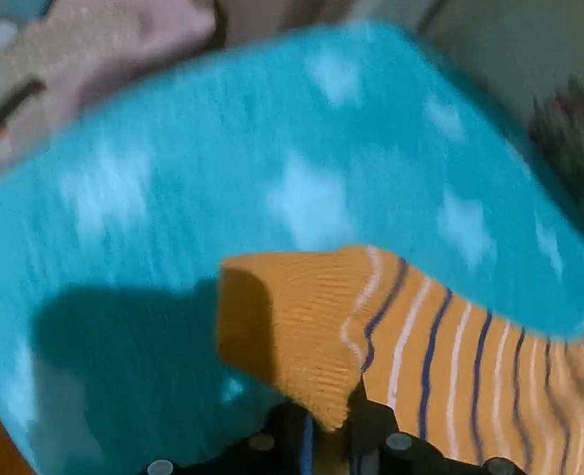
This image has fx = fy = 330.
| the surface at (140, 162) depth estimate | 15.5 cm |
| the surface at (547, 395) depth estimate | 15.5 cm |
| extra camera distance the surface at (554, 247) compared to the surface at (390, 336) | 7.9 cm |
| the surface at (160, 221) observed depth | 14.5 cm |
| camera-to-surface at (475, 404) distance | 14.0 cm |
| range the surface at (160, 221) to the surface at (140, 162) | 3.8 cm |
